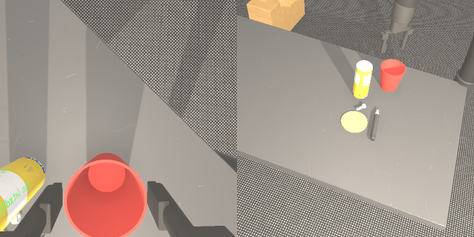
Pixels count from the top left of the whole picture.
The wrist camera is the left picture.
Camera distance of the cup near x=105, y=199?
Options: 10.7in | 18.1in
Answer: 10.7in
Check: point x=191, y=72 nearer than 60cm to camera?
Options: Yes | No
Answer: No
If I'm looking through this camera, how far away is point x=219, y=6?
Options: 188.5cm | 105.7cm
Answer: 105.7cm
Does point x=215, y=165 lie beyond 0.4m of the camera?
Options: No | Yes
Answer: No
